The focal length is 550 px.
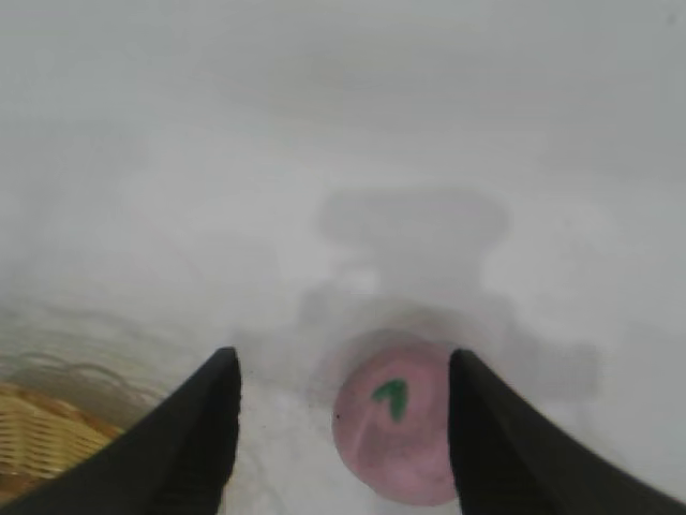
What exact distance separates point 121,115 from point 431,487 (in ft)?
0.697

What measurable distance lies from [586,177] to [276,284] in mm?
142

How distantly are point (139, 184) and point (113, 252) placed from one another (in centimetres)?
3.5

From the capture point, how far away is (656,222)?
228 millimetres

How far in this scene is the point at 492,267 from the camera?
236 millimetres

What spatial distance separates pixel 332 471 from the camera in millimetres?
242

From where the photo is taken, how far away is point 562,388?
0.755ft

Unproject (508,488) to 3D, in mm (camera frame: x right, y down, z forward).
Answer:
(25, 38, 86)

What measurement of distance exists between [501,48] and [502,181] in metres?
0.058

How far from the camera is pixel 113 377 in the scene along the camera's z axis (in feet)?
0.846

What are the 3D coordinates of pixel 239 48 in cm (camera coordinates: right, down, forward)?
(-5.0, -9.2, 25.8)

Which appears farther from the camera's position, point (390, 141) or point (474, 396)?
point (390, 141)

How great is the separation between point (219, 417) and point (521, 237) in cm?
16.9

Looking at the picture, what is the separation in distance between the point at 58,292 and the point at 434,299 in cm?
17.7

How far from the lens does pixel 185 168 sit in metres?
0.258

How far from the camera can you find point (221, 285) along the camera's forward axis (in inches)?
9.95

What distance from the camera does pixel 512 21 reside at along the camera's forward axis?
24.1 centimetres

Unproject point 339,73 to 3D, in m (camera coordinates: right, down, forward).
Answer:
(-0.003, -0.078, 0.250)

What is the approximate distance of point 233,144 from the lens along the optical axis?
0.256m

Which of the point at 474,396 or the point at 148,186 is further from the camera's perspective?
the point at 148,186
